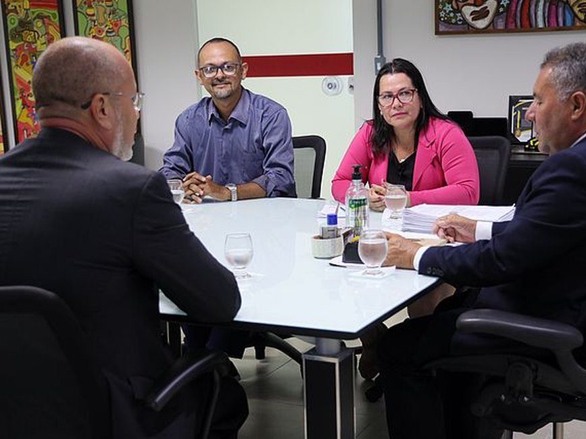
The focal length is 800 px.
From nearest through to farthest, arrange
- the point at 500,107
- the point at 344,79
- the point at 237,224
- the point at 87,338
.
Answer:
the point at 87,338 → the point at 237,224 → the point at 500,107 → the point at 344,79

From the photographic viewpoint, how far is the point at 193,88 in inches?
217

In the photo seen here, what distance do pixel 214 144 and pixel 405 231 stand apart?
50.5 inches

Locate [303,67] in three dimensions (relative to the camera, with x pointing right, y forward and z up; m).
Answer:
(0.07, 5.68, 1.09)

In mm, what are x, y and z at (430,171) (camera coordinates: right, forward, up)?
(525, 3035, 182)

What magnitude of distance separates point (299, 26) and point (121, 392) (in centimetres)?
444

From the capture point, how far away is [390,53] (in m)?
4.74

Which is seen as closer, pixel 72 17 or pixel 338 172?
pixel 338 172

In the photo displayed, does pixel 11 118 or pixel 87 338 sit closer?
pixel 87 338

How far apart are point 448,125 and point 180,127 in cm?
120

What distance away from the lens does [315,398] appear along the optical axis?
180 cm

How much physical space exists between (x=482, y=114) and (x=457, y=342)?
2845 millimetres

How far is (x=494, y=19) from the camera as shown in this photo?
4.41 metres

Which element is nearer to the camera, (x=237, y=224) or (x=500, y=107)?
(x=237, y=224)

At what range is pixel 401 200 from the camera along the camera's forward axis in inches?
103

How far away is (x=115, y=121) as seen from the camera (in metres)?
1.74

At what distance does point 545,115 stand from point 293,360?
5.93 feet

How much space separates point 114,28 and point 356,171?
3.42m

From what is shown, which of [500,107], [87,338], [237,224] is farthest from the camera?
[500,107]

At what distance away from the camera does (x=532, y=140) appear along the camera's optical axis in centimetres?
416

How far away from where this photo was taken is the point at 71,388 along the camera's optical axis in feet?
4.87

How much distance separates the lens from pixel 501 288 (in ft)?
6.68

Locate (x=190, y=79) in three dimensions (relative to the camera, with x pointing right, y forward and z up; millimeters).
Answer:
(-702, 5496, 966)
